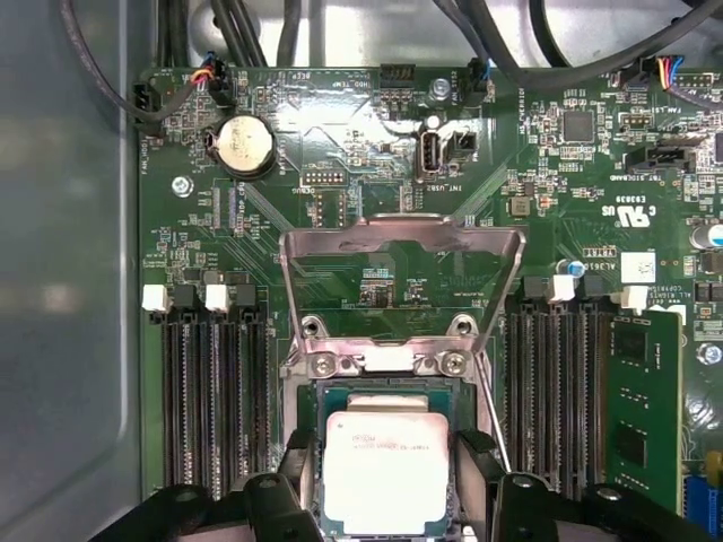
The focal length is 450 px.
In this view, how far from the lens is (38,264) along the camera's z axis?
11.4 cm

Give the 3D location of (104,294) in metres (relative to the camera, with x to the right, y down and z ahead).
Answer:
(-0.083, 0.006, 0.146)

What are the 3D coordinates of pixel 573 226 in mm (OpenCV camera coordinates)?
(80, -18, 166)

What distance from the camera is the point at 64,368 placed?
0.12 meters

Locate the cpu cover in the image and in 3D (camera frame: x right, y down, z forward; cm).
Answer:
(401, 234), at (1.6, -1.5, 16.6)

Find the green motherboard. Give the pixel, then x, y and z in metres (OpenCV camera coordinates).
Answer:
(339, 136), at (-0.007, -0.051, 0.164)

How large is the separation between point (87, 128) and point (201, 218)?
45mm

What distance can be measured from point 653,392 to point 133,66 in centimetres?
20.9

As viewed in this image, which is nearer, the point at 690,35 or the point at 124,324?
the point at 124,324

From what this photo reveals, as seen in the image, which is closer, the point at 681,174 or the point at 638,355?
the point at 638,355

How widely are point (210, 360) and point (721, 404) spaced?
19.0 cm

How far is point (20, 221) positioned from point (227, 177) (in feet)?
0.23

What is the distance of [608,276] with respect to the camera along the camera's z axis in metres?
0.17

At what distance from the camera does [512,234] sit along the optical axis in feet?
0.54

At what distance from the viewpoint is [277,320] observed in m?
0.16

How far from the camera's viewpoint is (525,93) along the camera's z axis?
16.6 centimetres

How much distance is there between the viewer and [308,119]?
0.539ft

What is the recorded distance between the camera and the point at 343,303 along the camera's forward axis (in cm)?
16.4
